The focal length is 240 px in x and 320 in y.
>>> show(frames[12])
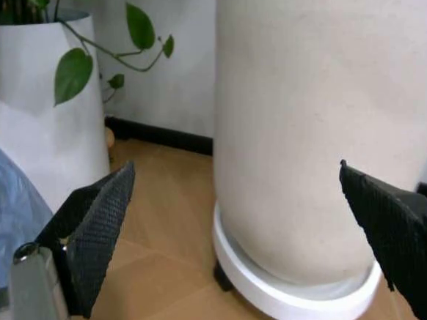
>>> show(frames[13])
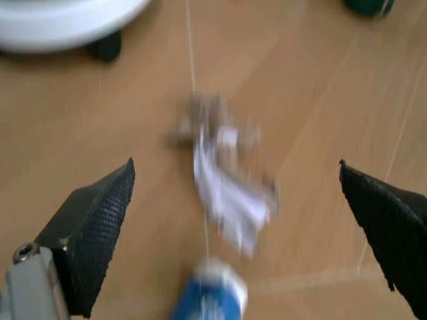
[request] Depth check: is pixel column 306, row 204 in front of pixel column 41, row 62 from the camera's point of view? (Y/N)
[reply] Y
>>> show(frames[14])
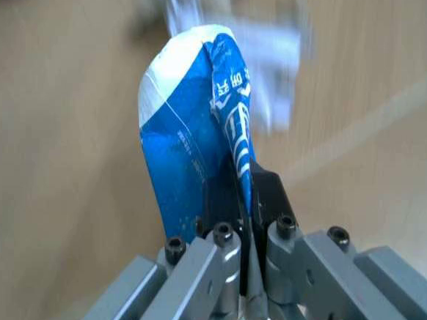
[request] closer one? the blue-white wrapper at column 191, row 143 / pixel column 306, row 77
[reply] The blue-white wrapper at column 191, row 143
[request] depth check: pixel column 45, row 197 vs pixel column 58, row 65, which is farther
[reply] Pixel column 58, row 65
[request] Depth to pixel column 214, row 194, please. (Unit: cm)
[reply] 11.2cm
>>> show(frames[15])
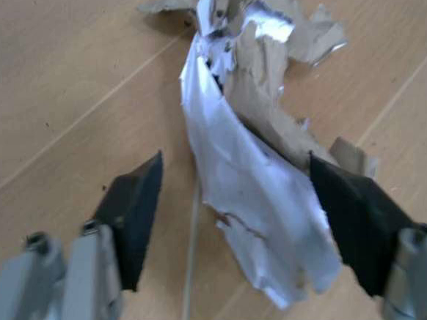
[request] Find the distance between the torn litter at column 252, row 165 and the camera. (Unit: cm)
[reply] 13.4cm
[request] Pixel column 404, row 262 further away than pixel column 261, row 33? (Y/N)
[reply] N
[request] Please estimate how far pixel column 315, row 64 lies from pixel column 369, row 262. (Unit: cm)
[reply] 11.5cm
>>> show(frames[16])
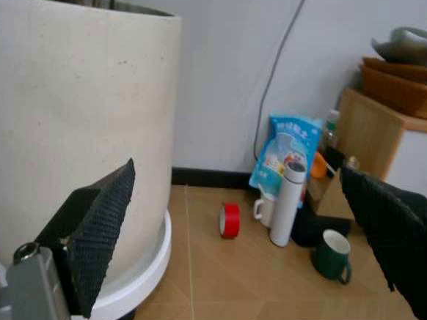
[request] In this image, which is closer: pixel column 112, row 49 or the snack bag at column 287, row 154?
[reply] Pixel column 112, row 49
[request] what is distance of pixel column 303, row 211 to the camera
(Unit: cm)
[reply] 77.3cm
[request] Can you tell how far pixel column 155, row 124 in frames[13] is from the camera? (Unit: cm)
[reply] 39.5cm
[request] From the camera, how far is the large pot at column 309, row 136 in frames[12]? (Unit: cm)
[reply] 30.5cm
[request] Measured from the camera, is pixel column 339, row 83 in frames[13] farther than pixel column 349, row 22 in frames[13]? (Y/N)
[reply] N
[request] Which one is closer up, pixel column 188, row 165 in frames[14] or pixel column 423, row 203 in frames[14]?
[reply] Pixel column 188, row 165 in frames[14]
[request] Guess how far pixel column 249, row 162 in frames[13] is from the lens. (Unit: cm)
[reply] 37.2cm
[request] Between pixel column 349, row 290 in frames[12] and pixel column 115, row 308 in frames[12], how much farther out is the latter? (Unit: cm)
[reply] 7.4cm
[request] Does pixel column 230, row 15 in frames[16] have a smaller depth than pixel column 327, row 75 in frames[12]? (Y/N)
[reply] N
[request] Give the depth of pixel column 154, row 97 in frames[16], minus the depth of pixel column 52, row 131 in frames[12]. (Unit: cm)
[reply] -18.0cm
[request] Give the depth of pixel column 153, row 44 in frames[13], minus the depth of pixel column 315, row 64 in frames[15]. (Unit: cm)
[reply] 32.8cm
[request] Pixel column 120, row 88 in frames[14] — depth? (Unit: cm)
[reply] 24.7cm
